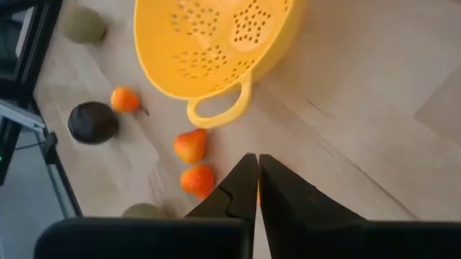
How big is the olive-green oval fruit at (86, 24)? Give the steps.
True size ≈ 5.7 cm
Edge pixels: (63, 24), (105, 24)
Size in pixels = 105 - 63 = 42 px
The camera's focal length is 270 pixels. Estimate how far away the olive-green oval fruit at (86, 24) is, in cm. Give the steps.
Depth = focal length · true size / size in pixels = 270 · 5.7 / 42 = 36.6 cm
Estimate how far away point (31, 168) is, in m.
0.564
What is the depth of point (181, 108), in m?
0.293
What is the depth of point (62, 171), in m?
0.468
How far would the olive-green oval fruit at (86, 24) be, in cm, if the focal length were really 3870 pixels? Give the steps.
Depth = focal length · true size / size in pixels = 3870 · 5.7 / 42 = 525.2 cm
